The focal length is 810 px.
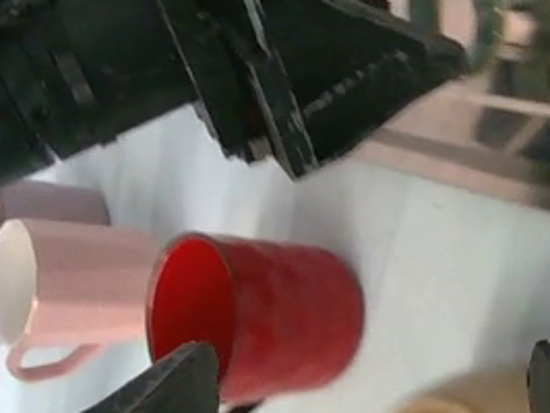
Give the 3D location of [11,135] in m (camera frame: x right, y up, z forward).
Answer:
(-0.088, 0.024, 0.290)

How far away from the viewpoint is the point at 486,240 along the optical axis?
0.374 meters

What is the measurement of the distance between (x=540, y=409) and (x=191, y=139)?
48.4cm

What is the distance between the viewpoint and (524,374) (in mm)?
308

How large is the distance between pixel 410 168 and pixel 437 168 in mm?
18

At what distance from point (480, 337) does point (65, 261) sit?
0.272m

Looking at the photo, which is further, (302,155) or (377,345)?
(377,345)

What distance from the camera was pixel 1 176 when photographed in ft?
0.982

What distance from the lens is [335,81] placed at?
296 mm

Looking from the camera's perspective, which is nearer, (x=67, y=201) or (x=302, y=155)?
(x=302, y=155)

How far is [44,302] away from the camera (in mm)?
511

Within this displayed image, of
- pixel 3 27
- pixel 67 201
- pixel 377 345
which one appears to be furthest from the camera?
pixel 67 201

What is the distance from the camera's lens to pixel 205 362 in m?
0.140

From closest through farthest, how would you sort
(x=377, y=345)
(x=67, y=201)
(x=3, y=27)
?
1. (x=3, y=27)
2. (x=377, y=345)
3. (x=67, y=201)

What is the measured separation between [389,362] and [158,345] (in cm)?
12.7

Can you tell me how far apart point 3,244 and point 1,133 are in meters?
0.292

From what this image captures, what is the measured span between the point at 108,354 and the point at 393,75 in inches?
17.83

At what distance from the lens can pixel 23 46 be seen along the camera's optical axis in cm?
28.2

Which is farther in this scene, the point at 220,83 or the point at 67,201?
the point at 67,201

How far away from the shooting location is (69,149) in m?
0.304

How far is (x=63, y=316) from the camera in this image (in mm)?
522

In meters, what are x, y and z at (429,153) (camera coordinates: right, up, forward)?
(0.078, 0.026, 0.405)

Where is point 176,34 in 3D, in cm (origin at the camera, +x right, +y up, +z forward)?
(-3.2, 5.7, 28.0)
